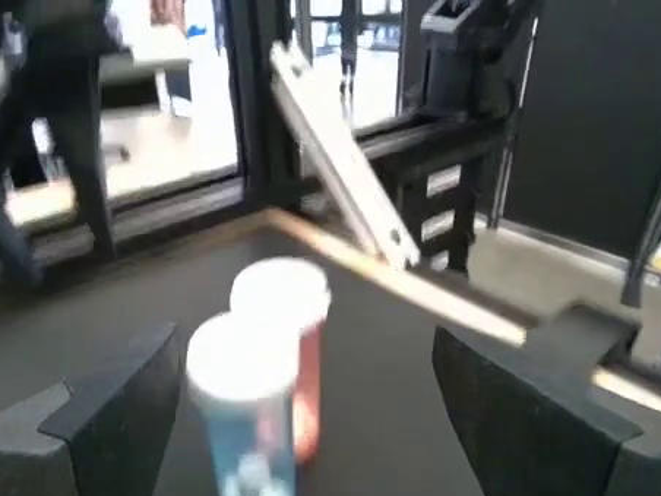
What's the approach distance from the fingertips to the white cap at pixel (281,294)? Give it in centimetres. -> 2.7 centimetres forward.
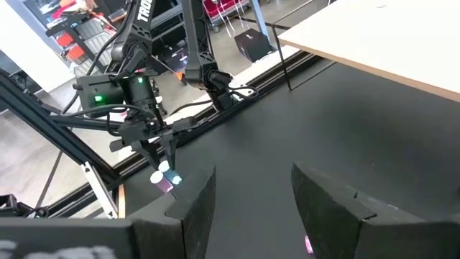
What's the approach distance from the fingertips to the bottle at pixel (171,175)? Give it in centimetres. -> 33.8 centimetres forward.
